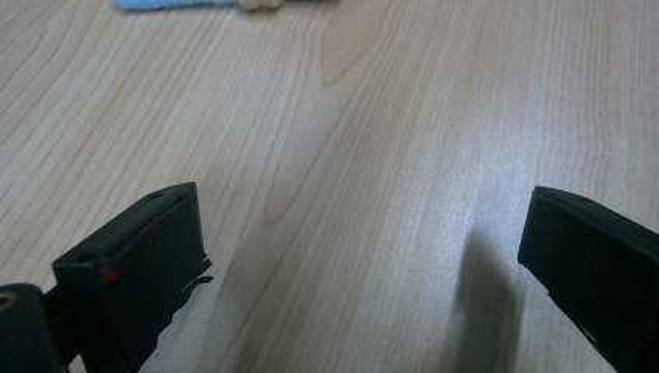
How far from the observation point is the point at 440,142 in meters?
0.121

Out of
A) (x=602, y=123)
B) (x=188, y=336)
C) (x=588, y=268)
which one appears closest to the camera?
(x=588, y=268)

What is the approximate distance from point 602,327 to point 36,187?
0.557 ft

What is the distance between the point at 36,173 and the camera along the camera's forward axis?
0.122 metres

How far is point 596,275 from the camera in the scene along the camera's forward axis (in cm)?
6.5

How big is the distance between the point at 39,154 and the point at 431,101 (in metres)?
0.149

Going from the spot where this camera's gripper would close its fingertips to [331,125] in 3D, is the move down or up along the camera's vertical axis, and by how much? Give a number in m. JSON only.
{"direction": "up", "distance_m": 0.030}

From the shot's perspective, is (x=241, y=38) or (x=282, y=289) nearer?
(x=282, y=289)

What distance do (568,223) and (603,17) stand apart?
12.3 cm

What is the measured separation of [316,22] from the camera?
145mm

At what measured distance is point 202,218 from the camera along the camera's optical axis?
0.114 m

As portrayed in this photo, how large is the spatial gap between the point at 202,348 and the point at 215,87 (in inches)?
3.71

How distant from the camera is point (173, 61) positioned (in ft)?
0.458

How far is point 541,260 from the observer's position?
3.14 inches

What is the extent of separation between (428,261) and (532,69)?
0.089 meters

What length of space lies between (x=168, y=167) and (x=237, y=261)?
44mm

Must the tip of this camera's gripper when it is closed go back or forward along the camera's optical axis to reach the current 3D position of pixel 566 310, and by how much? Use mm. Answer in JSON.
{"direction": "back", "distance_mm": 40}

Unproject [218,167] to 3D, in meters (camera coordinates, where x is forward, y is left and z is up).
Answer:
(0.120, 0.040, 0.007)

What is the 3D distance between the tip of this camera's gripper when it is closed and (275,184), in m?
0.030

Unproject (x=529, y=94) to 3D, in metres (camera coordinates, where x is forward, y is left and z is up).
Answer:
(0.128, -0.076, 0.035)

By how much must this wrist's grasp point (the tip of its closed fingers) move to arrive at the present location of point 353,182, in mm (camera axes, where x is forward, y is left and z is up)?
(3, 1, 9)

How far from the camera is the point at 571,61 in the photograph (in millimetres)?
133

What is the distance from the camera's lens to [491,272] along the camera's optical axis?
0.341ft

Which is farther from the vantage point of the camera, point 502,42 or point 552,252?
point 502,42

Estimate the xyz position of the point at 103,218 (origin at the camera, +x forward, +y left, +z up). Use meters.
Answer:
(0.115, 0.078, -0.011)

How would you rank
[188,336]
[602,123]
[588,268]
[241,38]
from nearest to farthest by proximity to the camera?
[588,268]
[188,336]
[602,123]
[241,38]

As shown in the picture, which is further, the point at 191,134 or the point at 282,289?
the point at 191,134
